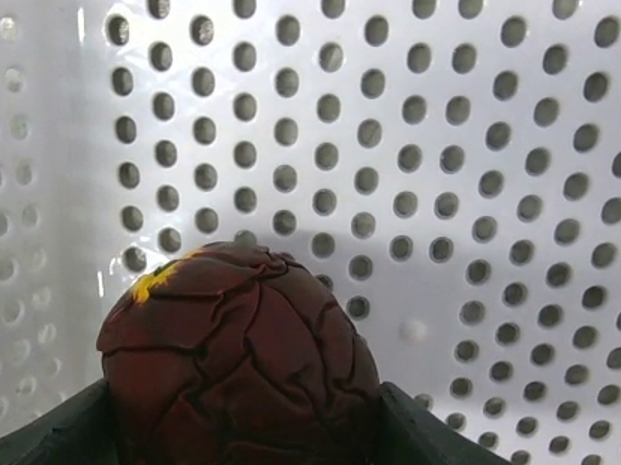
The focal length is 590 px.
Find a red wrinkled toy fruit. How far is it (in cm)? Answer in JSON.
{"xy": [243, 375], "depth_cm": 11.8}
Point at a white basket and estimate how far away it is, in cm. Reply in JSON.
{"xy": [489, 147], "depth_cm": 14.8}
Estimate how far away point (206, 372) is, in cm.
11.8
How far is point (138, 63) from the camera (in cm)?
14.8
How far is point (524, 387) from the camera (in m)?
0.172
